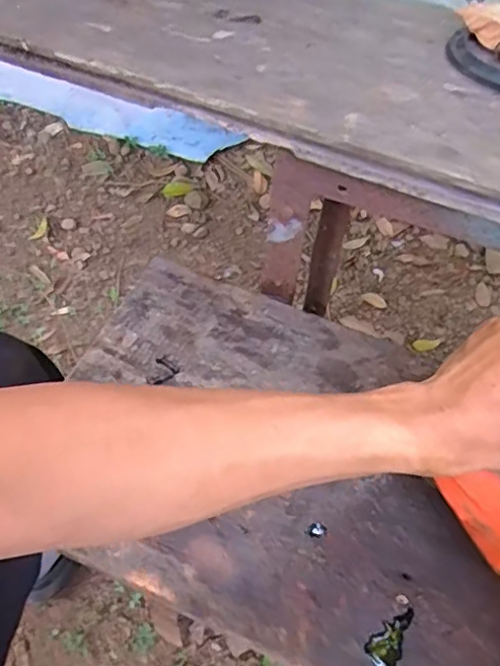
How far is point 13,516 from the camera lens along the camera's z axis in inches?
9.81

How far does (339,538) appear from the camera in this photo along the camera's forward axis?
46.7 centimetres

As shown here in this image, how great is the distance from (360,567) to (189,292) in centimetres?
29.6

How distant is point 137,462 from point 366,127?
0.315 metres

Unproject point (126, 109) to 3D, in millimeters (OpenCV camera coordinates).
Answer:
(-287, -519, 1349)

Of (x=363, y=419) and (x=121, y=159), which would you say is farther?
(x=121, y=159)

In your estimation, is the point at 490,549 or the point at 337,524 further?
the point at 337,524

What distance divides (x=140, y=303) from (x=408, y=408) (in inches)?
13.09

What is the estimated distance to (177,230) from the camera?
1275 mm

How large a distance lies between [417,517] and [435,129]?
0.309 meters

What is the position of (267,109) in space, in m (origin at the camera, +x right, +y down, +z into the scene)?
(0.013, -0.174, 0.452)

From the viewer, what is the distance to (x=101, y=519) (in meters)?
0.265

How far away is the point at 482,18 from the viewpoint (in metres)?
0.509

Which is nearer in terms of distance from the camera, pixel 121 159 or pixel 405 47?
pixel 405 47

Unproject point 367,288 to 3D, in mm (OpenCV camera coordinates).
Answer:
(242, -93, 1212)

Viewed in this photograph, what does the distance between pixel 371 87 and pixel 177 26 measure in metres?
0.182

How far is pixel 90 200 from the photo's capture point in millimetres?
1298

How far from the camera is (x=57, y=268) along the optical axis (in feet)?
3.873

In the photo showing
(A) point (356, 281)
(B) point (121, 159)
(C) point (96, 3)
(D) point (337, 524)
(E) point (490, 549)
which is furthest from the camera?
(B) point (121, 159)

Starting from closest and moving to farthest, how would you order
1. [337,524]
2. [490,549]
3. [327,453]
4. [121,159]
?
[327,453]
[490,549]
[337,524]
[121,159]

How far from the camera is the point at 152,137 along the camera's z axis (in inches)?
55.15

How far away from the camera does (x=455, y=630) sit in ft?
1.430

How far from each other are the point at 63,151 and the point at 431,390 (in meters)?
1.254
